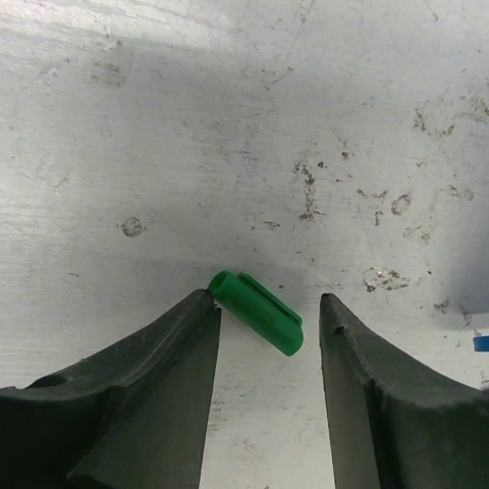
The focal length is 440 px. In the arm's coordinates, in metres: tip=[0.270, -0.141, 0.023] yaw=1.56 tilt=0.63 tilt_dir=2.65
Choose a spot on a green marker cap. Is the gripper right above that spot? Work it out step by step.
Green marker cap: at (242, 295)
Going straight down, the gripper lands at: (257, 288)
Offset right in the image ≈ -0.006 m
Offset up in the image ≈ -0.001 m
Image right, in the arm's axes = (cos(yaw), sin(yaw)) = (cos(1.56), sin(1.56)) = (0.011, 1.000)
Image up, in the arm's axes = (-sin(yaw), cos(yaw)) = (-1.000, 0.011)
Move = offset right × image right + offset up × image up = -0.006 × (0.011, 1.000) + (-0.001) × (-1.000, 0.011) = (0.001, -0.006) m
New position = tip + move = (0.270, -0.141) + (0.001, -0.006) = (0.271, -0.147) m
Distance to move = √(0.001² + (-0.006)²) = 0.006 m
Lined up (within 0.02 m)? 0.006 < 0.02, so yes
